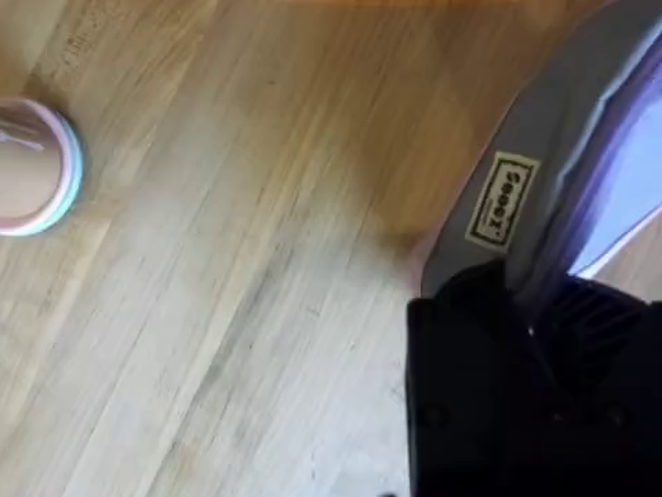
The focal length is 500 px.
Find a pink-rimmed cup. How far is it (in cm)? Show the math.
Pixel: (13, 166)
Edges: (21, 98), (21, 235)
Apparent size = 235 - 98 = 137 px
Actual size ≈ 7.7 cm
Depth = focal length * actual size / apparent size = 500 * 7.7 / 137 = 28.1 cm
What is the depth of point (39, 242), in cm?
29.9
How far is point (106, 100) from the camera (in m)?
0.298
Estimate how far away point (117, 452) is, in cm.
28.6
